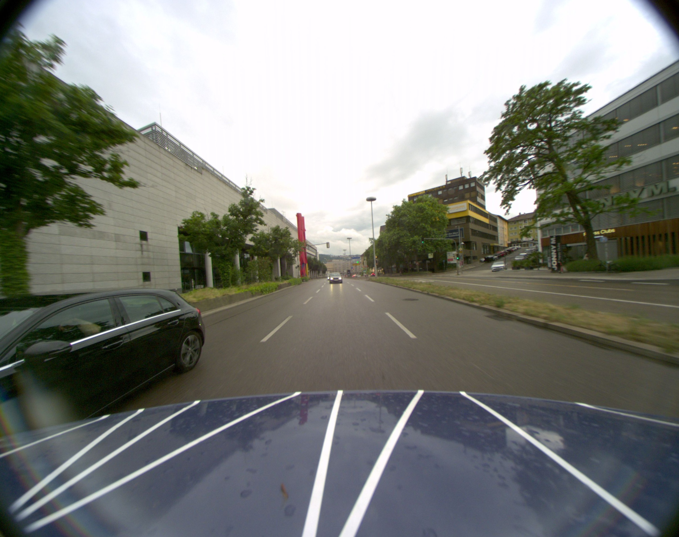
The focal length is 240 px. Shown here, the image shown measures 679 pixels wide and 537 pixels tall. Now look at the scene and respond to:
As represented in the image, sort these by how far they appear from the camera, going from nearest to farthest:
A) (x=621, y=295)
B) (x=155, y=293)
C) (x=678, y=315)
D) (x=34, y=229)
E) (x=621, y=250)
(x=678, y=315)
(x=34, y=229)
(x=621, y=295)
(x=155, y=293)
(x=621, y=250)

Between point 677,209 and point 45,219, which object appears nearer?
point 45,219

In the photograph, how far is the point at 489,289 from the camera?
1477 centimetres

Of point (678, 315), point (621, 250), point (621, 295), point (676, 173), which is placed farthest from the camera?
point (621, 250)

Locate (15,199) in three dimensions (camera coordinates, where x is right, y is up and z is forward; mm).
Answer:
(-9171, 2003, 6716)

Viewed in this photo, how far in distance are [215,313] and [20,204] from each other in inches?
244

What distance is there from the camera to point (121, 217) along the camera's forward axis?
16.0 meters

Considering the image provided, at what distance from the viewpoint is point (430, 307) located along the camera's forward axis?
372 inches

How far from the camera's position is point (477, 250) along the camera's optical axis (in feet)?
219

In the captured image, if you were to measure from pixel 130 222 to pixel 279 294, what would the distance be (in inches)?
448

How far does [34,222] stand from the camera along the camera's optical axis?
735cm

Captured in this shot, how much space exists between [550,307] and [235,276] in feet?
66.6

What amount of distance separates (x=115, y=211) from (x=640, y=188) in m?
43.7

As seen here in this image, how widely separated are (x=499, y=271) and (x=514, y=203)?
11869 millimetres

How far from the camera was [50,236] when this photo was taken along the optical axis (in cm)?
1209

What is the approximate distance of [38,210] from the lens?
24.6 feet

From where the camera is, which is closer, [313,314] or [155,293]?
[313,314]

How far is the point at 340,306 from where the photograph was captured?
10.7 m

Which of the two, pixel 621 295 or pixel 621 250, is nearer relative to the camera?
pixel 621 295

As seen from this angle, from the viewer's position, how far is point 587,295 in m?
10.5

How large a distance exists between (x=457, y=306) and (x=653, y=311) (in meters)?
5.22

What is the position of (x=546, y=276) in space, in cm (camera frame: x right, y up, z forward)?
(1804, -47, 2097)

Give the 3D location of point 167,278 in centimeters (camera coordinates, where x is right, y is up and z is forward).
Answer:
(-1442, -61, 1985)
